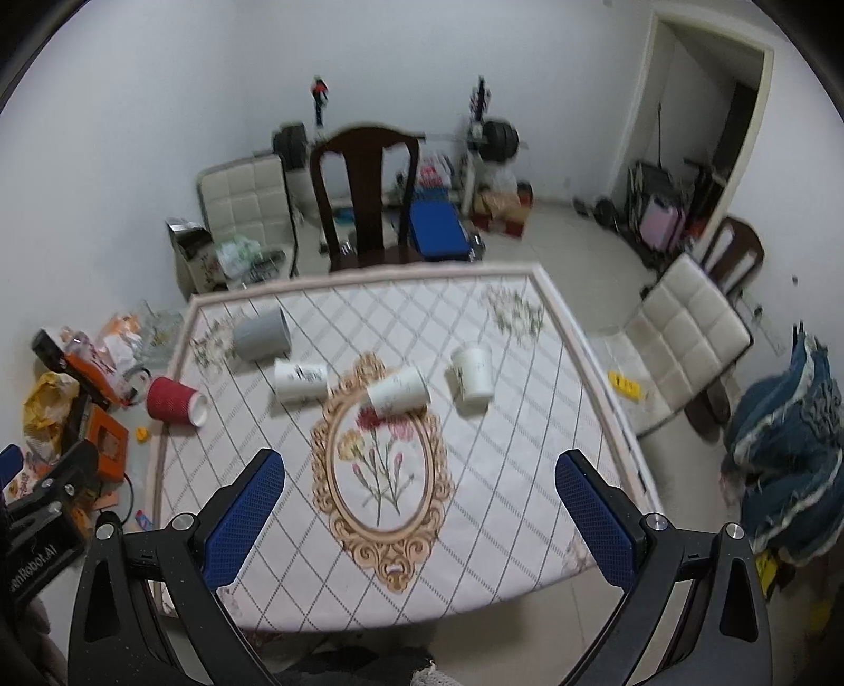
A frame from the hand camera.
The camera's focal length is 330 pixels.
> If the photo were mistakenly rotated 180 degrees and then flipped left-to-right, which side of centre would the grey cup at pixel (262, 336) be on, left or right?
left
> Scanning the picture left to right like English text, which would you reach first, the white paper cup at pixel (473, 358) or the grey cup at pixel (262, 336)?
the grey cup
